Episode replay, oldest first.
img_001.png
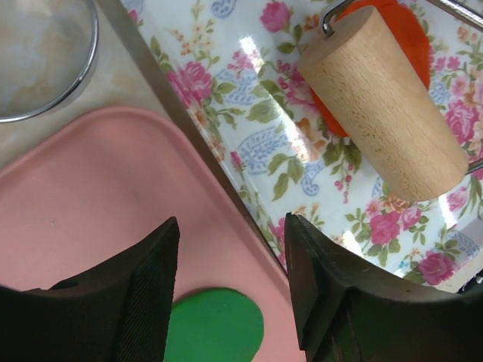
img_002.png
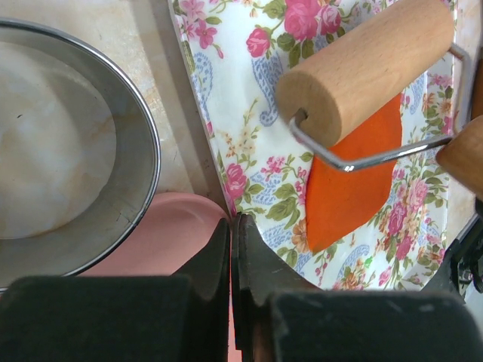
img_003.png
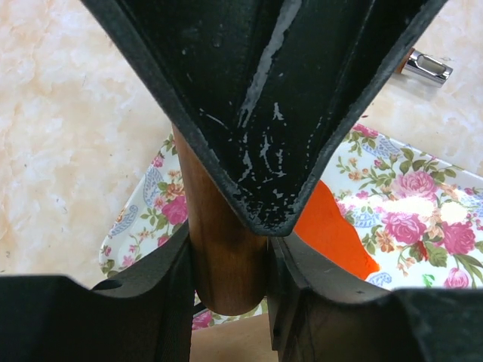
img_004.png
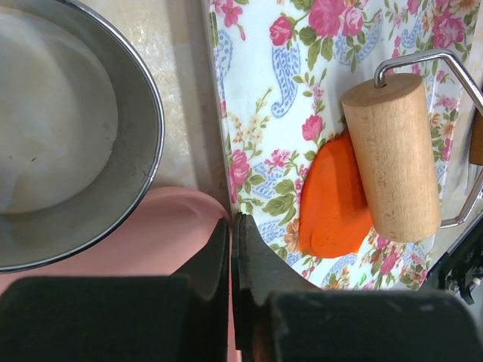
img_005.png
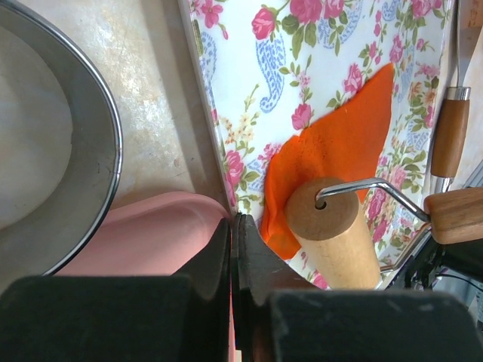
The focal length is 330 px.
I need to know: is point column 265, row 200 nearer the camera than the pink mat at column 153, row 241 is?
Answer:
no
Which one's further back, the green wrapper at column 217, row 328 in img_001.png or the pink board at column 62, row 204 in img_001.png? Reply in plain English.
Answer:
The green wrapper is the farther one.
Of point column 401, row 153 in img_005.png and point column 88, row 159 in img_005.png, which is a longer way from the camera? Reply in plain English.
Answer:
That's point column 401, row 153 in img_005.png.
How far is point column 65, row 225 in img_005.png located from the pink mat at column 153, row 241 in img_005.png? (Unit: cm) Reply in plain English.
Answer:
3.8 centimeters
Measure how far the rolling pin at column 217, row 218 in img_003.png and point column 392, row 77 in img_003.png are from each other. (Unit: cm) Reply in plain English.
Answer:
It comes to 27.5 centimeters.
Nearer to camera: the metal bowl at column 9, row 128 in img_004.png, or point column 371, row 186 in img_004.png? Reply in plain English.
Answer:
Pretty sure it's the metal bowl at column 9, row 128 in img_004.png.
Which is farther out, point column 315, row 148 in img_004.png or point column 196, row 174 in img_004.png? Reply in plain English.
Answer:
Probably point column 315, row 148 in img_004.png.
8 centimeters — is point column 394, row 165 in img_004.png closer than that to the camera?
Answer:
no
